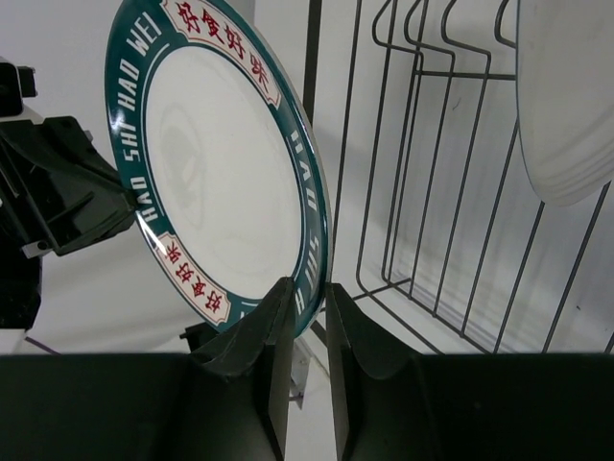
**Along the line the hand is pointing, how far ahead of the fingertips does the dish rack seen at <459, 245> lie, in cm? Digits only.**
11.5

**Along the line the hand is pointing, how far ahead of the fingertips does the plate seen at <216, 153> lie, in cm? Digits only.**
7.3

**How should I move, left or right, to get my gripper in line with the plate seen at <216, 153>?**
left

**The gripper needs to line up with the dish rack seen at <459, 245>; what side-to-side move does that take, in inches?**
4.9 right

